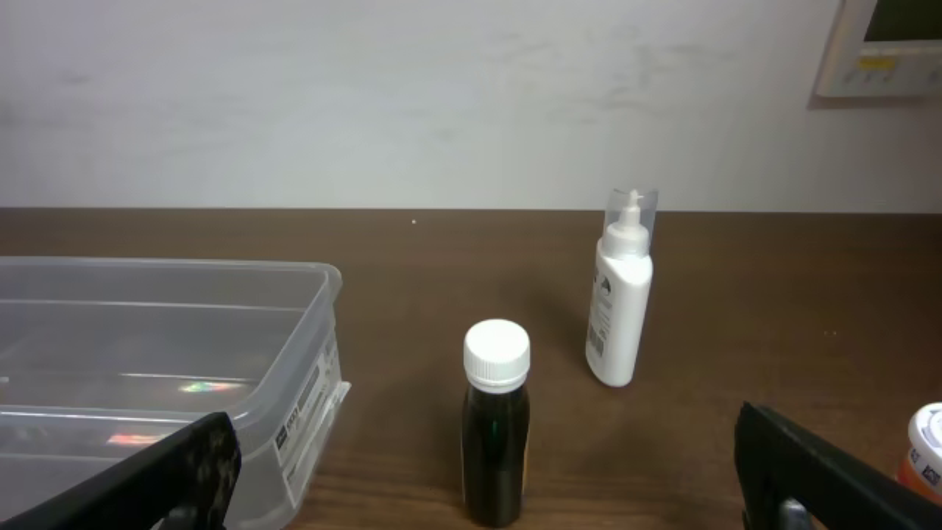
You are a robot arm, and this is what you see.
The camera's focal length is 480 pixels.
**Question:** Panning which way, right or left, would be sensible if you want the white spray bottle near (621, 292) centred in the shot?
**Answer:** right

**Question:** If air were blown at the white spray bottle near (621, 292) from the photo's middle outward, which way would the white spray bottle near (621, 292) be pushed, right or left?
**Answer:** right

